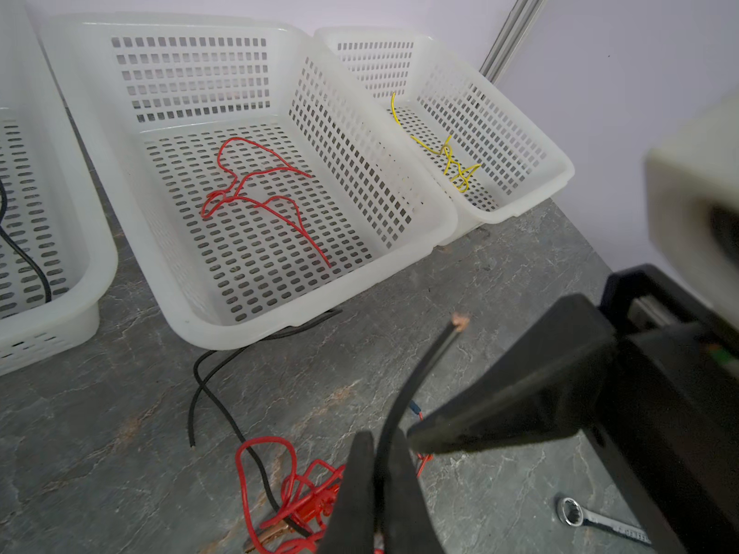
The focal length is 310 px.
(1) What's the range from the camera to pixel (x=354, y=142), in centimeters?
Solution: around 37.7 centimeters
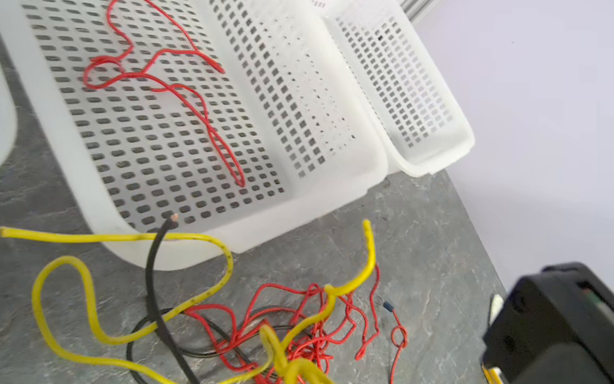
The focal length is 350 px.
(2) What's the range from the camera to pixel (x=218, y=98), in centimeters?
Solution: around 38.4 centimeters
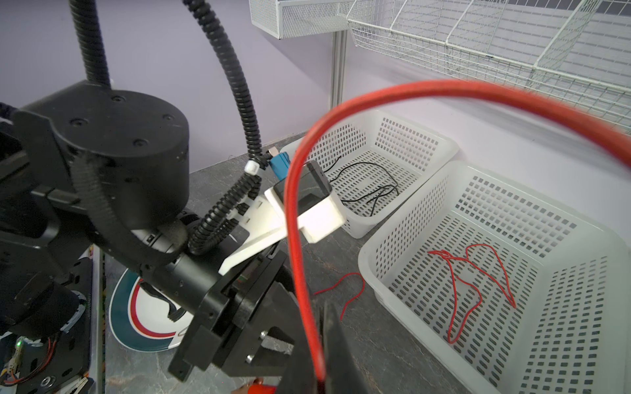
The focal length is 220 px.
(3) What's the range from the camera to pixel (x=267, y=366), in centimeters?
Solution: around 15.8 centimeters
